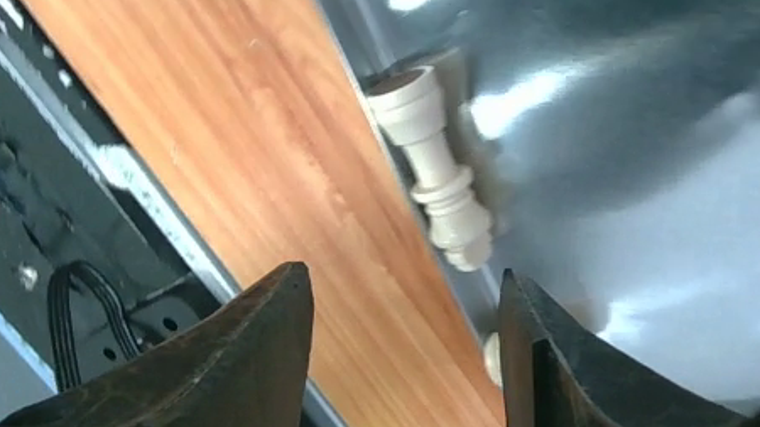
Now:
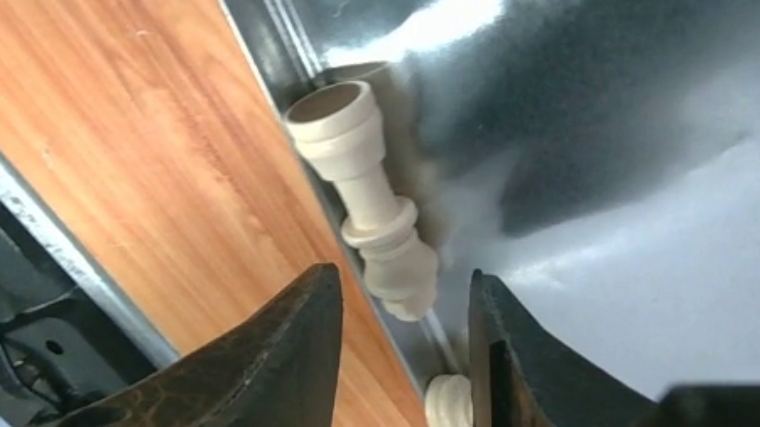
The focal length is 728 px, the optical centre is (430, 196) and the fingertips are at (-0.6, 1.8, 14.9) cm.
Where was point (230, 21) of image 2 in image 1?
[324, 23]
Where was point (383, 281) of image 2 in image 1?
[446, 234]
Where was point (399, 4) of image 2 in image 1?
[453, 1]
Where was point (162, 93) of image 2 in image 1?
[268, 91]
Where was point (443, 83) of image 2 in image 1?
[490, 64]
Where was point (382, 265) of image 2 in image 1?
[445, 220]
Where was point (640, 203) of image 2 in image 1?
[660, 159]
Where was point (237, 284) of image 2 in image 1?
[324, 258]
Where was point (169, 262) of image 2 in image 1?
[269, 242]
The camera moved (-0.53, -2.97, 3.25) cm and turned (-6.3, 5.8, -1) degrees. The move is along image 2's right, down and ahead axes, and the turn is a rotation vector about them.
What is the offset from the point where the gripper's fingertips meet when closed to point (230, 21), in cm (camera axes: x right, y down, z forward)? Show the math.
Same point in image 1: (324, 23)
Lens distortion: small
With the camera's turn undone = (324, 23) rotated by (6.3, -5.8, 1) degrees = (246, -71)
Shift in y = -71 − 21 = -92 px
Pixels from centre = -71 − 196 = -267 px
Depth = (focal length × move down − pixels from centre × move ahead) / shift = (728 × (-2.97) − (-267) × 3.25) / (-92) = (-2162.16 − (-867.75)) / (-92) = -1294.41 / (-92) = 14.1 cm
Right of the camera = (x − centre x) × depth / focal length = (230 − 430) × 14.1 / 728 = -3.9 cm
Down from the camera = (y − centre y) × depth / focal length = (21 − 196) × 14.1 / 728 = -3.4 cm
From the fingertips = (right, down, depth) − fingertips = (-3.9, -3.4, 14.1) − (-0.6, 1.8, 14.9) = (-3.3, -5.2, -0.8) cm
Between the fingers? no
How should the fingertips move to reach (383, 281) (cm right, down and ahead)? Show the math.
Same point in image 1: (446, 234)
Lens distortion: small
With the camera's turn undone = (446, 234) rotated by (6.3, -5.8, 1) degrees = (372, 153)
Shift in y = 153 − 281 = -128 px
Pixels from centre = 153 − 196 = -43 px
Depth = (focal length × move down − pixels from centre × move ahead) / shift = (728 × (-2.97) − (-43) × 3.25) / (-128) = (-2162.16 − (-139.75)) / (-128) = -2022.41 / (-128) = 15.8 cm
Right of the camera = (x − centre x) × depth / focal length = (383 − 430) × 15.8 / 728 = -1.0 cm
Down from the camera = (y − centre y) × depth / focal length = (281 − 196) × 15.8 / 728 = 1.8 cm
From the fingertips = (right, down, depth) − fingertips = (-1.0, 1.8, 15.8) − (-0.6, 1.8, 14.9) = (-0.4, 0.0, 0.9) cm
Between the fingers? maybe
